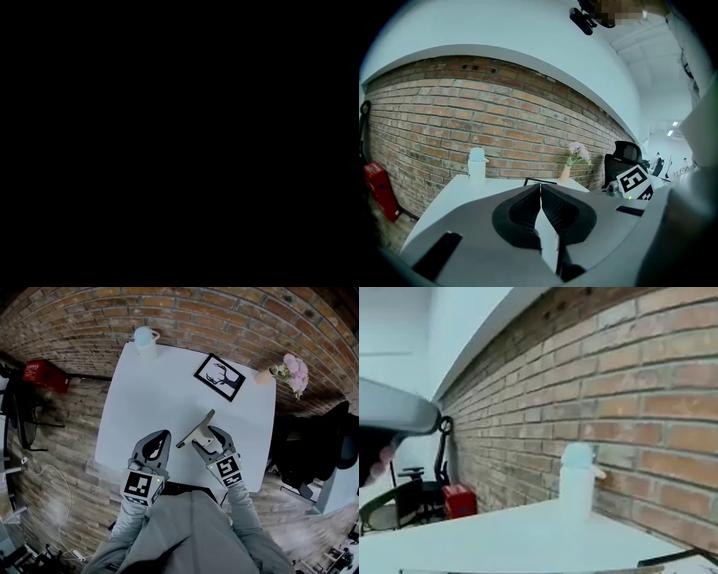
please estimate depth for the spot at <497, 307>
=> Approximately 0.739 m
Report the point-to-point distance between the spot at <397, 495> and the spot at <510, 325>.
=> Approximately 1.146 m
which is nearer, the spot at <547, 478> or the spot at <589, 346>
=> The spot at <589, 346>
